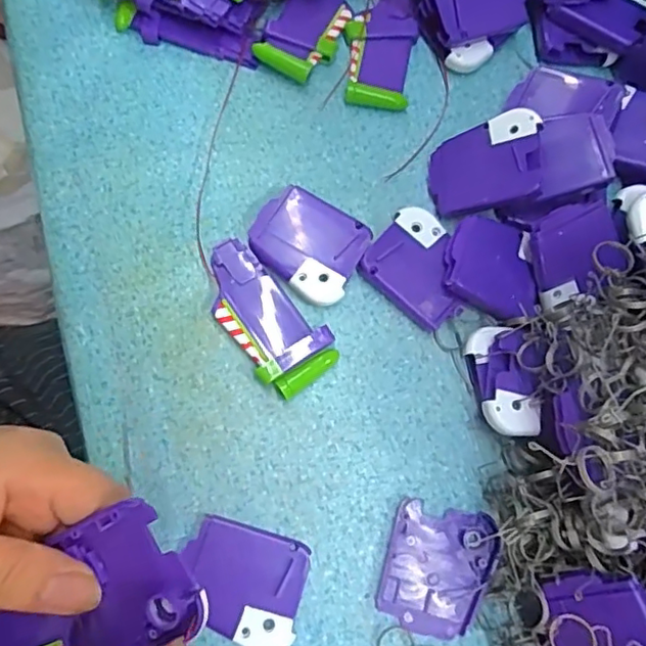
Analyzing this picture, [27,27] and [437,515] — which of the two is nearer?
[437,515]

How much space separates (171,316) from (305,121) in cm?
14.2

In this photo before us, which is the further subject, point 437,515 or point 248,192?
point 248,192

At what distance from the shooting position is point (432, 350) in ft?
1.094

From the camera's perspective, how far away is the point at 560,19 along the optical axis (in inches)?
14.56

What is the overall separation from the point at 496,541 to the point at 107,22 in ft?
1.212

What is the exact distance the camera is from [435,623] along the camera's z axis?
0.297 m

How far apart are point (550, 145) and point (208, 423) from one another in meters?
0.240

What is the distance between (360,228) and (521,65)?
16.1 centimetres

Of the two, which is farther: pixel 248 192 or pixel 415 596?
pixel 248 192

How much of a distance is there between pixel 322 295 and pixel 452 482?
0.121 m

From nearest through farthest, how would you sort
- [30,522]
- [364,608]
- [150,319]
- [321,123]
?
1. [30,522]
2. [364,608]
3. [150,319]
4. [321,123]

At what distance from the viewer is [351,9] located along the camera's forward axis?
381mm

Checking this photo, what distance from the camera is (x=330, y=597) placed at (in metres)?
0.299

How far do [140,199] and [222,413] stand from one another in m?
0.131

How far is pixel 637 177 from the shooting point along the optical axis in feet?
1.125

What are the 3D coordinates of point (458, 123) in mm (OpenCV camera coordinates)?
(84, -123, 373)

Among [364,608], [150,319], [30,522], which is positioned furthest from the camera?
[150,319]

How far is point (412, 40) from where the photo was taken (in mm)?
376

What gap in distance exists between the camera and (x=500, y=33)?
1.206 ft

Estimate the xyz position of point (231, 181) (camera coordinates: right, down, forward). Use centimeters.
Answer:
(-5.3, -8.2, 34.9)

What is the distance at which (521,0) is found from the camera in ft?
1.217

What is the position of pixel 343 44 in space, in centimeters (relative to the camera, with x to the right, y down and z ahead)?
(1.3, -17.3, 37.4)
